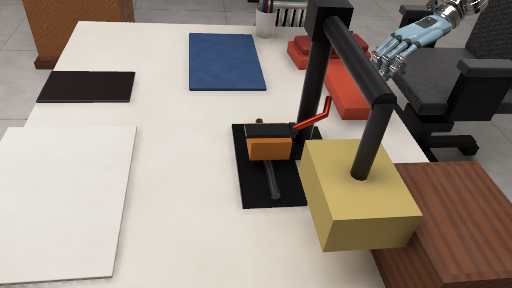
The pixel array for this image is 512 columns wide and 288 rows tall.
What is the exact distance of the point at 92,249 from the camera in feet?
2.294

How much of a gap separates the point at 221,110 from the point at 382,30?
2.867m

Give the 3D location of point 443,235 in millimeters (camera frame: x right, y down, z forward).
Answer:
(290, 141, 598)

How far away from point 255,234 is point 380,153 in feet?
0.937

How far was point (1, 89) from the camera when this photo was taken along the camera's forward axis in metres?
2.315

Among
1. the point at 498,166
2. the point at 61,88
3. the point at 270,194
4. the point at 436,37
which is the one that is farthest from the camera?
the point at 498,166

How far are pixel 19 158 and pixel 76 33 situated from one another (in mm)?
651

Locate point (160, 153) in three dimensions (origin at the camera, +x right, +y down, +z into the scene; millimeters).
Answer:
(-227, 23, 919)

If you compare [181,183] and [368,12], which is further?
[368,12]

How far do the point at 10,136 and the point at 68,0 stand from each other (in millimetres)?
1701

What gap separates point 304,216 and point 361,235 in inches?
8.88

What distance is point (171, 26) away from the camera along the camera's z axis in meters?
1.454

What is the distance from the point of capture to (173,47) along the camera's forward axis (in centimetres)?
132.8

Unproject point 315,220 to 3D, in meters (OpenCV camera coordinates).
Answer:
(0.099, 0.127, 0.642)

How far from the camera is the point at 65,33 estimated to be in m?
2.416

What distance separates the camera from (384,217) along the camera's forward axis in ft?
1.870

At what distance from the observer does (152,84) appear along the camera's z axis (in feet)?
3.746

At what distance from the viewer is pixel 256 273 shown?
0.699 meters

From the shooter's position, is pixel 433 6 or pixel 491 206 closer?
pixel 491 206

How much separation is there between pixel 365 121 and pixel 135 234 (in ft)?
2.247

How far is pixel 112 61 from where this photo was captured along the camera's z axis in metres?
1.223

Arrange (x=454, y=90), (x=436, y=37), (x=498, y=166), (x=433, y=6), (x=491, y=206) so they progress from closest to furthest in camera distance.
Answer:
(x=491, y=206)
(x=436, y=37)
(x=433, y=6)
(x=454, y=90)
(x=498, y=166)
